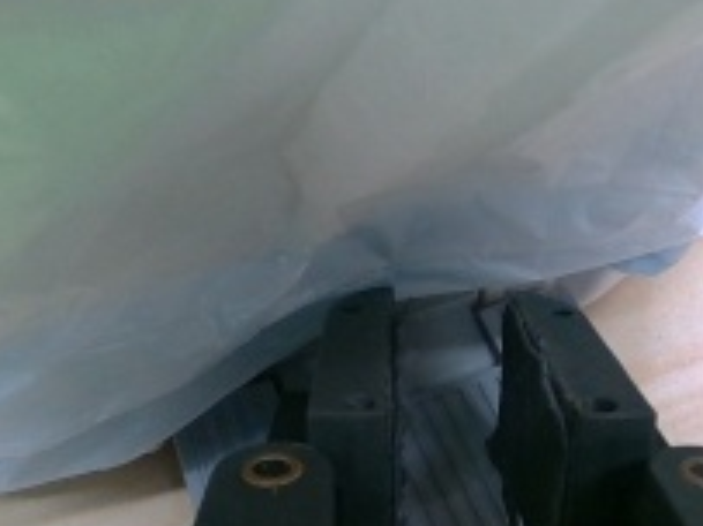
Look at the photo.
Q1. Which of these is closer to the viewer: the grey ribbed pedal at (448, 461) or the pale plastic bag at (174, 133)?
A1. The pale plastic bag.

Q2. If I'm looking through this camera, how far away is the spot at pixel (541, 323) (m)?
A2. 0.091 metres.

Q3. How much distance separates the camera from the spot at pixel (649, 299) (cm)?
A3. 14.3 centimetres.

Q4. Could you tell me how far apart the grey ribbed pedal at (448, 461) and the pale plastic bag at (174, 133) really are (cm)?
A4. 5.9 centimetres.

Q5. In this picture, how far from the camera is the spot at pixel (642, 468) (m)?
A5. 0.069 metres.

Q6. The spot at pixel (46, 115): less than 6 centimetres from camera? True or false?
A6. False.

